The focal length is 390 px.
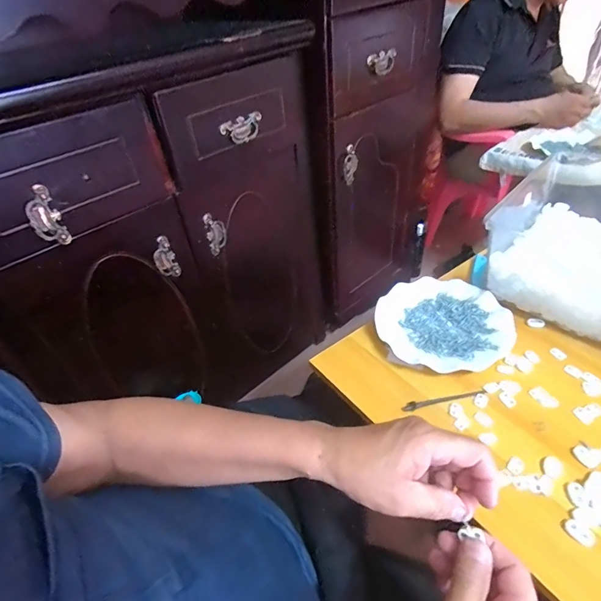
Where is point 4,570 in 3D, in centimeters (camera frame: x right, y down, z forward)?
(-13.4, 12.2, 17.6)

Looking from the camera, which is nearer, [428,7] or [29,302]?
[29,302]

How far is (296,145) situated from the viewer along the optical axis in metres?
0.81

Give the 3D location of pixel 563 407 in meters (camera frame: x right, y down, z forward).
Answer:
(0.309, 0.125, 0.457)

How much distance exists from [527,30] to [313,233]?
92.8cm

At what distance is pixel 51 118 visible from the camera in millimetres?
506

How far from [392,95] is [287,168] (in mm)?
305

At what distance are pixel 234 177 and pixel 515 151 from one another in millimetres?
761

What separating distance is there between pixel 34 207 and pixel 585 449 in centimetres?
73.2

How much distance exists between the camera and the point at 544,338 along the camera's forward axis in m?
0.54

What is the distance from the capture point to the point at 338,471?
306 mm

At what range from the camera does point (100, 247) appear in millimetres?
630

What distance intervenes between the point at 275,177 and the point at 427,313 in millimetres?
431

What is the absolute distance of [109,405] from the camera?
1.208 feet

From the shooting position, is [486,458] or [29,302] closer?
[486,458]

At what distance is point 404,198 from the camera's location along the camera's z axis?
3.716ft

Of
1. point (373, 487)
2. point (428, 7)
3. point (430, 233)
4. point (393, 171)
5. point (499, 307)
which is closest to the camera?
point (373, 487)

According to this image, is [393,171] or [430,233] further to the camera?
[430,233]

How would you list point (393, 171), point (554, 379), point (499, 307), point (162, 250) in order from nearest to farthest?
point (554, 379)
point (499, 307)
point (162, 250)
point (393, 171)

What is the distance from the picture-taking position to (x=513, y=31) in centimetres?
114.6

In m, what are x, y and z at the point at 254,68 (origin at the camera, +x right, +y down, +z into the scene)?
(-0.080, -0.402, 0.674)

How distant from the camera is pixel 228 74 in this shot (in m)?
0.65

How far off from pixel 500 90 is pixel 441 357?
1132mm
